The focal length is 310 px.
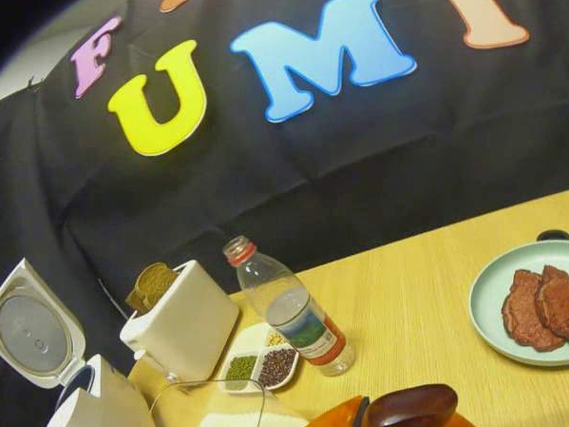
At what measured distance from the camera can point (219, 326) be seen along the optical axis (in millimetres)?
572

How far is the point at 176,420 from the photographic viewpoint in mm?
424

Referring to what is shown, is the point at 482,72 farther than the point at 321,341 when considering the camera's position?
Yes

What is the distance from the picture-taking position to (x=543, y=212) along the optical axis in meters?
0.392

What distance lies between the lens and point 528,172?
0.508 metres

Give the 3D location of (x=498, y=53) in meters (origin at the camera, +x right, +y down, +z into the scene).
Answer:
(0.396, -0.426, 0.457)

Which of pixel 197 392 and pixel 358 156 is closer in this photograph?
pixel 197 392

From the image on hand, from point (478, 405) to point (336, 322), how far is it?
27.1cm

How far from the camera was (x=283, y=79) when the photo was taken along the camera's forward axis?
25.47 inches

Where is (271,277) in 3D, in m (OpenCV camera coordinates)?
(-0.015, 0.074, 0.317)

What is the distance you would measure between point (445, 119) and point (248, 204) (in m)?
0.504

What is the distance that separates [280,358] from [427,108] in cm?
60.1

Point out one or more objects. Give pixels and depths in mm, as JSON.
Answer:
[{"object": "red cap", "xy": [241, 252], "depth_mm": 311}]

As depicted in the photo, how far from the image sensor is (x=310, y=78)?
626mm

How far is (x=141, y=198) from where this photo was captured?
33.76 inches

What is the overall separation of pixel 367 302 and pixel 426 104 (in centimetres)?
46.7

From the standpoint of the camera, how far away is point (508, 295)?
270mm
